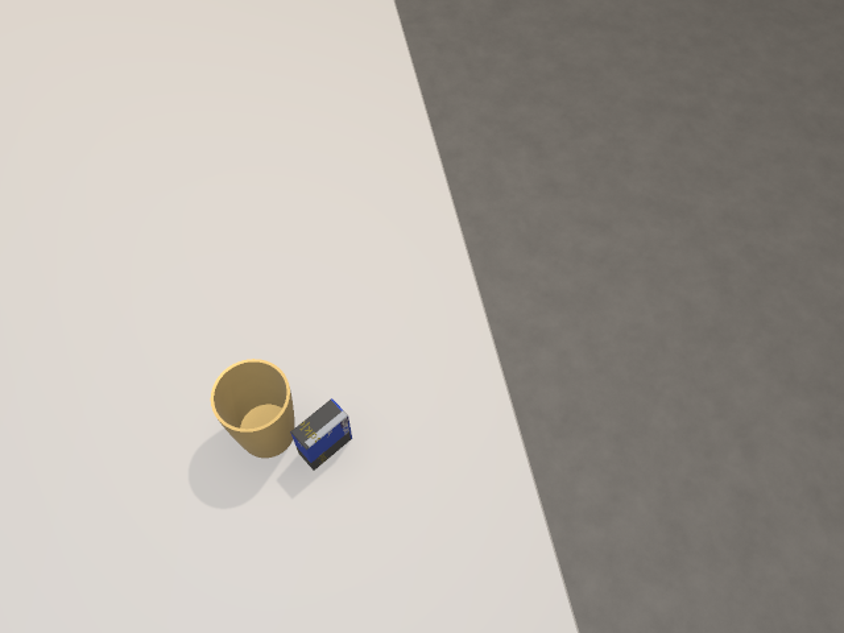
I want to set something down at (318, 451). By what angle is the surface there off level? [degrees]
Approx. 90°
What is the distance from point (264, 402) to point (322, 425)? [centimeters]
Approx. 8.6 centimeters
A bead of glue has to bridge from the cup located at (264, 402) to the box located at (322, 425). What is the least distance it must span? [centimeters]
Approx. 0.6 centimeters
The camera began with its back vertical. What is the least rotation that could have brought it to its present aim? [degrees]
Approx. 62°
